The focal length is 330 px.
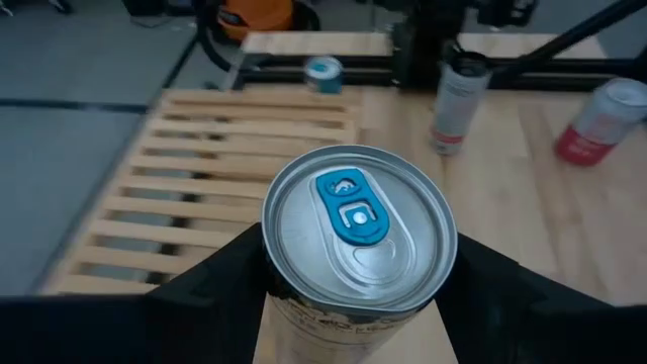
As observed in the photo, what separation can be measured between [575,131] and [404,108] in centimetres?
26.3

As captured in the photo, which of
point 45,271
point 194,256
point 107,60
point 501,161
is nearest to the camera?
point 194,256

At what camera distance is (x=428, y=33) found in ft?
1.778

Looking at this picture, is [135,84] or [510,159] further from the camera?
[135,84]

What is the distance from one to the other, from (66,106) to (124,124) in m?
0.488

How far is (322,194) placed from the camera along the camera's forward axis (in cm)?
7.9

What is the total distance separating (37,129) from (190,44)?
1059 millimetres

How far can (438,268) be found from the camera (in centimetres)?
7.1

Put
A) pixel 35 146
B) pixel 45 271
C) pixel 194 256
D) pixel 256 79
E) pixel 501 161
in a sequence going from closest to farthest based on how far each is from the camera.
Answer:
pixel 194 256
pixel 501 161
pixel 256 79
pixel 45 271
pixel 35 146

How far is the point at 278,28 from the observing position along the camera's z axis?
82.66 inches

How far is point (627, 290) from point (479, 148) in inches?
10.36

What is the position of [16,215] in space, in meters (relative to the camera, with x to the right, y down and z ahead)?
(-1.465, 0.146, 1.536)

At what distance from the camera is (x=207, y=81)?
2029mm

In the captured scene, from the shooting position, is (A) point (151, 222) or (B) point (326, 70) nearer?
(A) point (151, 222)

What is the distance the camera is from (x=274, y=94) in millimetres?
397

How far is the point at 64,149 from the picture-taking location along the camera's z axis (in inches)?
69.92

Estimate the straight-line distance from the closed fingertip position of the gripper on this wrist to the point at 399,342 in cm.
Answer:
32.7

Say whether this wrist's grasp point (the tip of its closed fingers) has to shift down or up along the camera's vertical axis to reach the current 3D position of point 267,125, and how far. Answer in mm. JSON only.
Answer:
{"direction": "up", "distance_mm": 85}

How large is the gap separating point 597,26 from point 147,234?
67.6cm

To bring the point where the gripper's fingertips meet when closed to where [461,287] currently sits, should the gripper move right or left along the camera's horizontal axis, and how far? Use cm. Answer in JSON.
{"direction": "right", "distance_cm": 2.4}

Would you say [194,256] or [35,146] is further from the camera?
[35,146]

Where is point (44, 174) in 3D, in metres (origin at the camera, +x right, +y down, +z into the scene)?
(-1.458, -0.056, 1.681)

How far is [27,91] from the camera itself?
6.930ft

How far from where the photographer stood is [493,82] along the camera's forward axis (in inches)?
23.83

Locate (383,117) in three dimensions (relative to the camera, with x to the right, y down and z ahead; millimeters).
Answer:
(105, -122, 595)

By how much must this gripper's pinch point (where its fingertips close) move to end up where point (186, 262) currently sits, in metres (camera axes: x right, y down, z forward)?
(-0.127, 0.046, 0.165)

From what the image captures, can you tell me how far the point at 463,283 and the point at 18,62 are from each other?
3.279 metres
